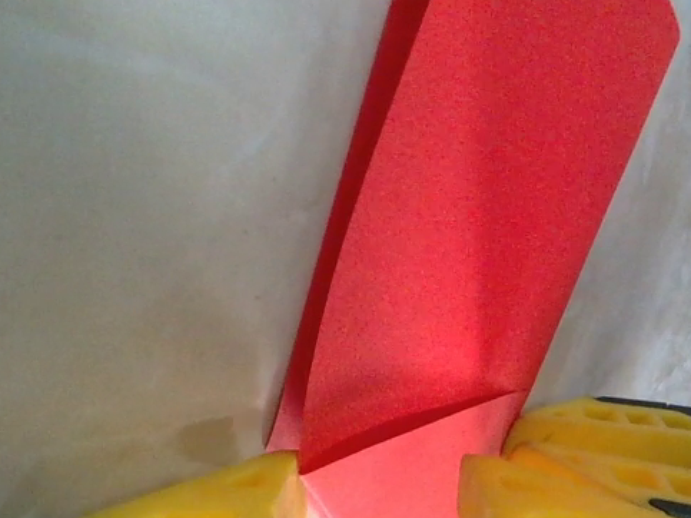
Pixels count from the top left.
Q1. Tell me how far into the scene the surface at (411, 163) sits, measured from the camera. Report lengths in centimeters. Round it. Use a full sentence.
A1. The surface at (411, 163) appears at a camera distance of 9 cm.

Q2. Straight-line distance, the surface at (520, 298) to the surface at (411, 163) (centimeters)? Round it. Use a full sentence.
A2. A straight line from the surface at (520, 298) to the surface at (411, 163) would be 6 cm long.

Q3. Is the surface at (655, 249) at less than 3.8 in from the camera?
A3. no

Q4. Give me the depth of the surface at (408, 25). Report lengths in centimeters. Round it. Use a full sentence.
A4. The z-distance from the camera to the surface at (408, 25) is 8 cm.

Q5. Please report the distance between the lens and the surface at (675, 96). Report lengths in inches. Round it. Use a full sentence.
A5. The z-distance from the camera to the surface at (675, 96) is 7 in.

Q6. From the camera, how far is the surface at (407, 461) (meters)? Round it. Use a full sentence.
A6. From the lens, the surface at (407, 461) is about 0.12 m away.

